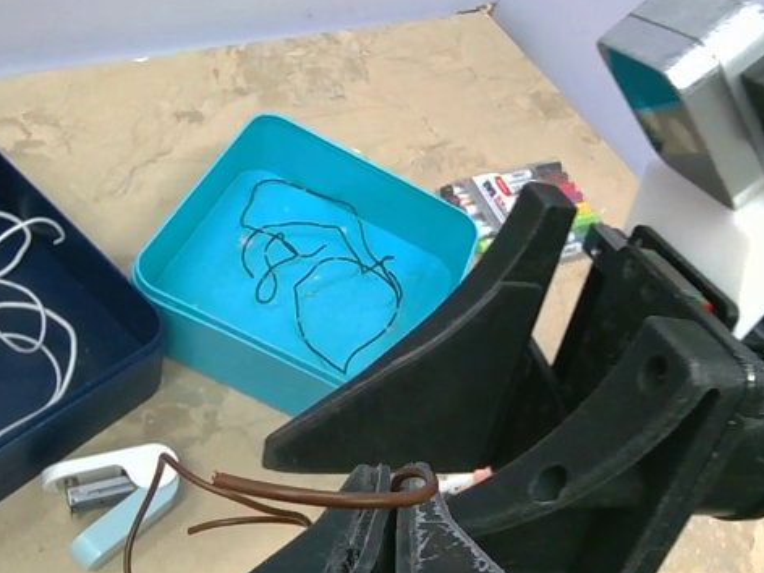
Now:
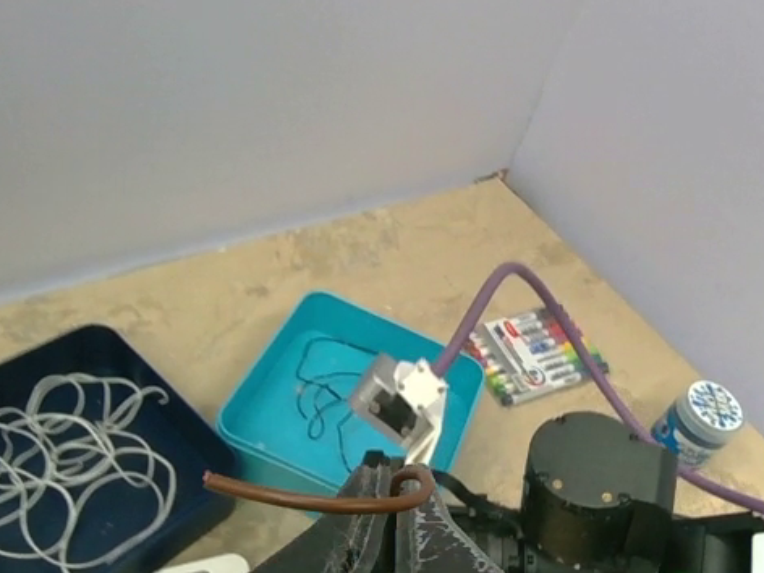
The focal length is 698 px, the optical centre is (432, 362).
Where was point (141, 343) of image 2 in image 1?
[30, 167]
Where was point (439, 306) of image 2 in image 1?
[417, 154]
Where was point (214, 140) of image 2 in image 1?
out of view
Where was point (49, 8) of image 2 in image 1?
out of view
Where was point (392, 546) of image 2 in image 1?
on the gripper
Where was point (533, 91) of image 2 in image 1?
out of view
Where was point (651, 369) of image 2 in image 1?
hidden
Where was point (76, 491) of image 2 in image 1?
out of view
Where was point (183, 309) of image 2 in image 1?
[89, 131]
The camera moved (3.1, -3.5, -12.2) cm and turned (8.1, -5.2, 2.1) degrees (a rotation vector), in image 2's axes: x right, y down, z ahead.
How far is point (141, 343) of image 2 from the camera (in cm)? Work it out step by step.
Same point in image 1: (30, 167)
Lens distortion: small
Corrected for the turn = (30, 167) rotated by (-8.1, 5.2, -2.1) degrees = (115, 289)
Parallax in y = 289 - 343 = -54 px
Pixels from centre = 289 - 362 = -73 px
Depth = (focal length * move down - pixels from centre * move ahead) / parallax = (698 * (-3.5) - (-73) * (-12.2)) / (-54) = (-2443 - 890.6) / (-54) = -3333.6 / (-54) = 61.7 cm
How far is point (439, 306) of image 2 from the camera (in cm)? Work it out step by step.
Same point in image 1: (417, 154)
Lens distortion: small
Corrected for the turn = (417, 154) rotated by (-8.1, 5.2, -2.1) degrees = (474, 257)
Parallax in y = 257 - 306 = -49 px
Pixels from centre = 257 - 362 = -105 px
Depth = (focal length * move down - pixels from centre * move ahead) / parallax = (698 * (-3.5) - (-105) * (-12.2)) / (-49) = (-2443 - 1281) / (-49) = -3724 / (-49) = 76.0 cm
